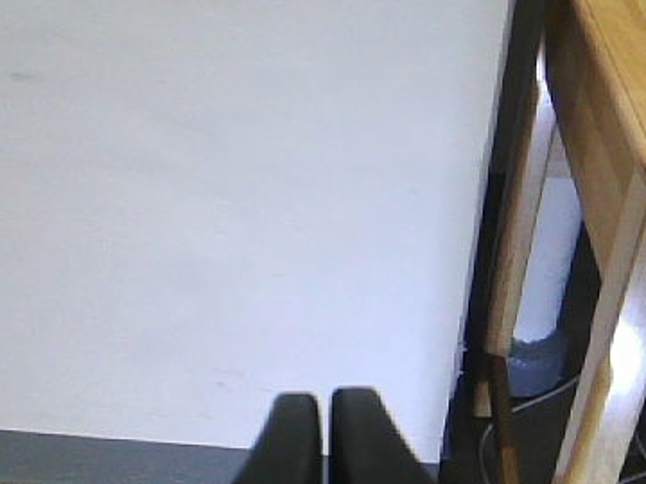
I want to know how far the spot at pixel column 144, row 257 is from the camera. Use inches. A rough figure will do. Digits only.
39
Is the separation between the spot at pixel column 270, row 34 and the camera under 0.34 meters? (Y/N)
N
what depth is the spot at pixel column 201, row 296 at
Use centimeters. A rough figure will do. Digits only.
102
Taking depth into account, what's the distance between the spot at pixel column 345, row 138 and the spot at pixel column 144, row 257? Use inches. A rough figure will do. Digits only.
11
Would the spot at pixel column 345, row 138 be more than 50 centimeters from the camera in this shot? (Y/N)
Y
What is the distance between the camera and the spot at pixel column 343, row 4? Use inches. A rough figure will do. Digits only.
31
